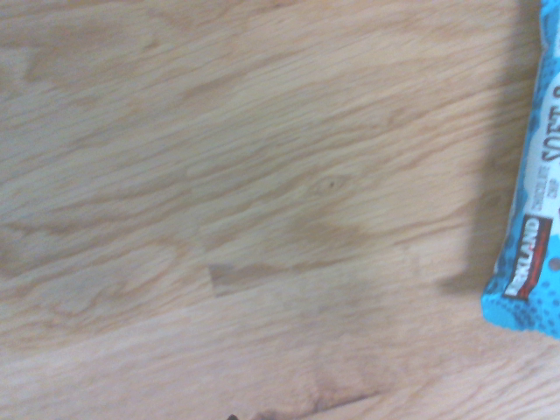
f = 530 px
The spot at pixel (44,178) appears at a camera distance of twenty-one centimetres.
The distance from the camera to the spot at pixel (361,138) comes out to twenty-one centimetres.
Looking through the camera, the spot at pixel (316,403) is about twenty-one centimetres away.
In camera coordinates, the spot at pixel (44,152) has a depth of twenty-two centimetres.
